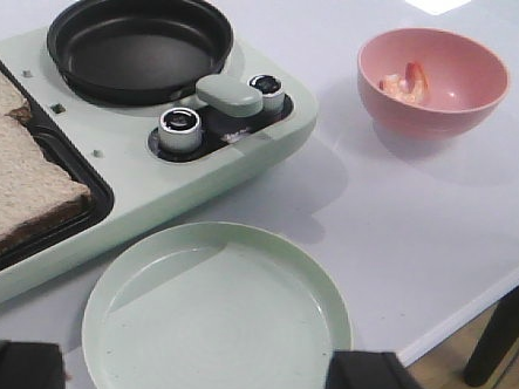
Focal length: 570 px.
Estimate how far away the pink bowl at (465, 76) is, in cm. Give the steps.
Physical span ≈ 13.3 cm
Opposite edges: (359, 83), (509, 83)
Apparent span = 509 − 359 = 150 px
Distance from the camera = focal length × physical span / apparent span = 570 × 13.3 / 150 = 50.5 cm
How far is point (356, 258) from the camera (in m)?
0.459
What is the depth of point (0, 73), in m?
0.487
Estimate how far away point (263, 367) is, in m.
0.390
